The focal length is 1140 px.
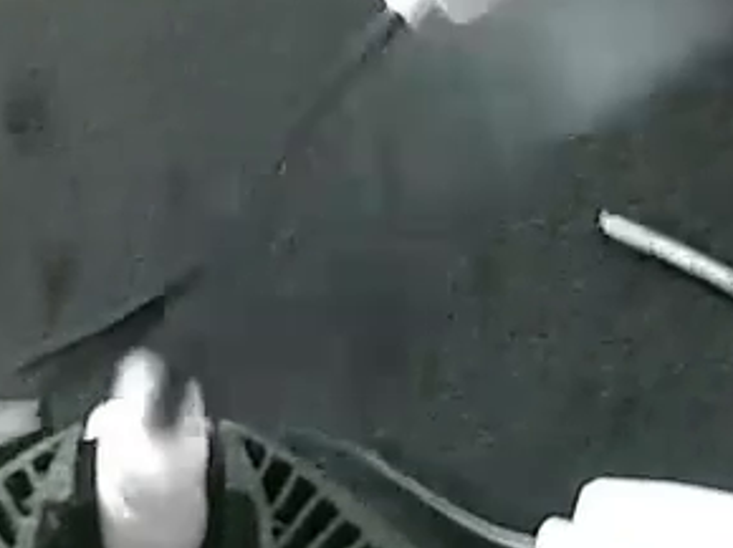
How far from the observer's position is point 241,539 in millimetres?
121

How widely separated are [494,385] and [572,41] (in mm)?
81

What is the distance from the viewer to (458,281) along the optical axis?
0.248m

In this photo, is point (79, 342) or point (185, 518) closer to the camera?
point (185, 518)

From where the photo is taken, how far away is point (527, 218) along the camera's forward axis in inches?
9.74

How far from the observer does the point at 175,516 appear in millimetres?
122

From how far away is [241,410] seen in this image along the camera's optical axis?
25.9cm

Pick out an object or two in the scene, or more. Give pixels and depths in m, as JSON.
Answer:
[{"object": "small white plug", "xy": [152, 531], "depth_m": 0.122}]

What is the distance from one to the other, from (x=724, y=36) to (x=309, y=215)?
9.7 centimetres

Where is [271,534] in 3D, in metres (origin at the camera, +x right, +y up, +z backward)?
(-0.009, -0.026, -0.114)

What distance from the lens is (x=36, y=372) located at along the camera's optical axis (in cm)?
29.7

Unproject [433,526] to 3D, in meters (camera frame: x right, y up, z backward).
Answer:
(0.013, -0.049, -0.225)

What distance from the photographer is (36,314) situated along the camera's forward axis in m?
0.307

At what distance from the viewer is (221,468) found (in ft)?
0.415

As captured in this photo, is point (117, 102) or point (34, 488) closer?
point (34, 488)

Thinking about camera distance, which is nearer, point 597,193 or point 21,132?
point 597,193

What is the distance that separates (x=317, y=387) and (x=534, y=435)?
2.02 inches
